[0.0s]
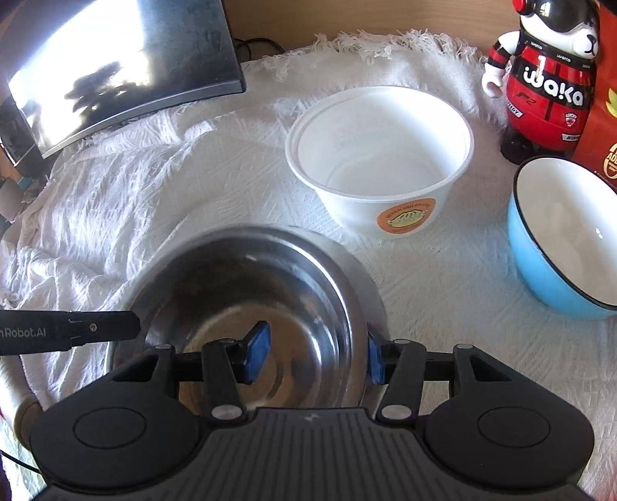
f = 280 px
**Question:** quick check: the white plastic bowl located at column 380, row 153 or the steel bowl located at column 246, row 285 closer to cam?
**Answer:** the steel bowl

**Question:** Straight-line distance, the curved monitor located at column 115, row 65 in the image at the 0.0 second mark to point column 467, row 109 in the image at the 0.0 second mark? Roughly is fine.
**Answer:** approx. 51 cm

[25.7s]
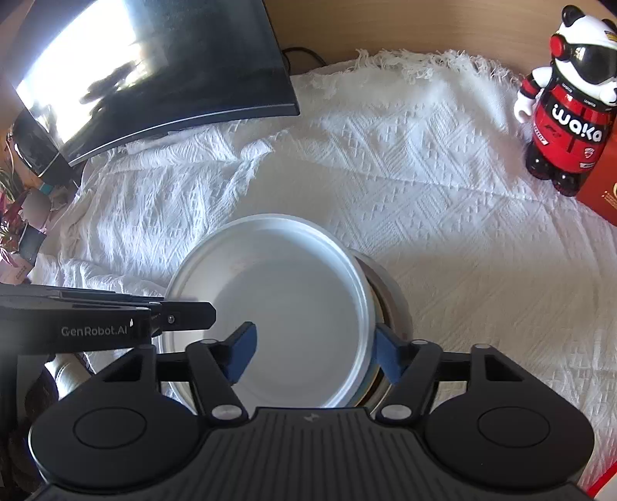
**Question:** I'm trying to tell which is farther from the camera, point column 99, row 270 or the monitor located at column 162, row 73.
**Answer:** point column 99, row 270

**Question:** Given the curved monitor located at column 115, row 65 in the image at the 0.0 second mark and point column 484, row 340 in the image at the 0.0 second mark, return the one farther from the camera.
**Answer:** the curved monitor located at column 115, row 65 in the image at the 0.0 second mark

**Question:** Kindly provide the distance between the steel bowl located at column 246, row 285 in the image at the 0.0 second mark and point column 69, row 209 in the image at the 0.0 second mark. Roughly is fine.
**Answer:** approx. 44 cm

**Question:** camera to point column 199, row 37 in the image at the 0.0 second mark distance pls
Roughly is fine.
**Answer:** approx. 24 cm

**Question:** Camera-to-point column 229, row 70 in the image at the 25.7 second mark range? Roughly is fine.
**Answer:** approx. 29 cm

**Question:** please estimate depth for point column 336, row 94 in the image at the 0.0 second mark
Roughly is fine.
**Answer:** approx. 24 cm

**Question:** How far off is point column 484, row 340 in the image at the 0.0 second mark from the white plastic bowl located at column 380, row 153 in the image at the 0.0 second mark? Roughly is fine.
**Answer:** approx. 22 cm

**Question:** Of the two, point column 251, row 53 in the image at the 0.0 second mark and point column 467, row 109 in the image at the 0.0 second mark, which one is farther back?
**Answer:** point column 251, row 53 in the image at the 0.0 second mark

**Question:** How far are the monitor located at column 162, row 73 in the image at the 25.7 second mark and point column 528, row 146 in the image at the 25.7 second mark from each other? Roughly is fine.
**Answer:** approx. 54 cm

